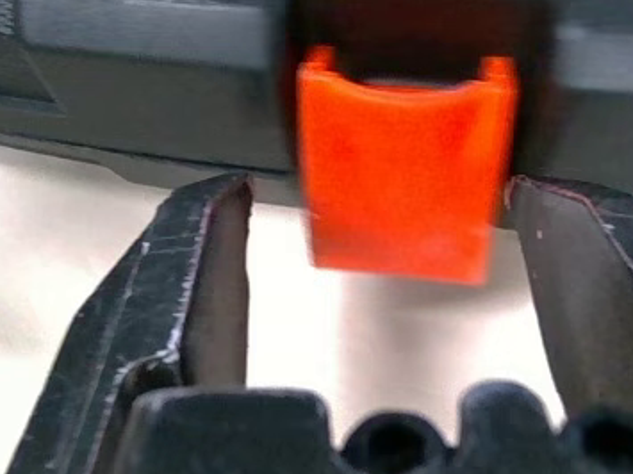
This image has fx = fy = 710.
[INFO] lens-to-surface at x=546, y=141 distance: 9.9cm
[INFO] distance between the surface at x=243, y=273 and the surface at x=546, y=309: 4.4cm
[INFO] true distance the surface at x=377, y=261 to the surface at x=546, y=141: 3.7cm
[INFO] nearest to cam (the surface at x=107, y=18|the surface at x=377, y=261): the surface at x=107, y=18
